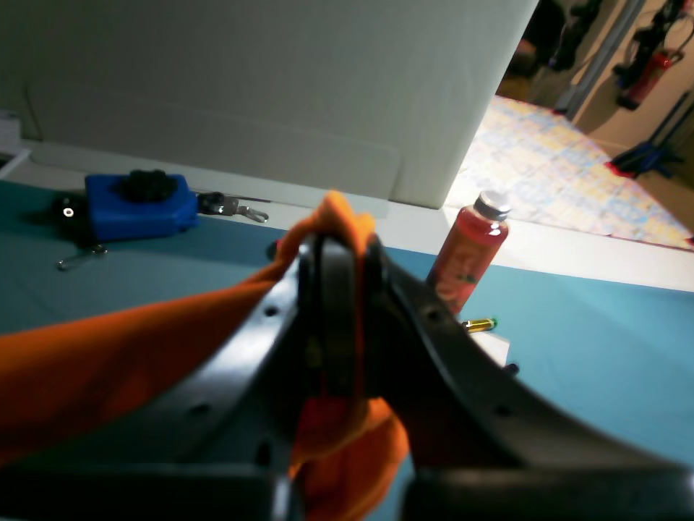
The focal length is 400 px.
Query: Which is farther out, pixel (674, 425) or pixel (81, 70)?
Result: pixel (81, 70)
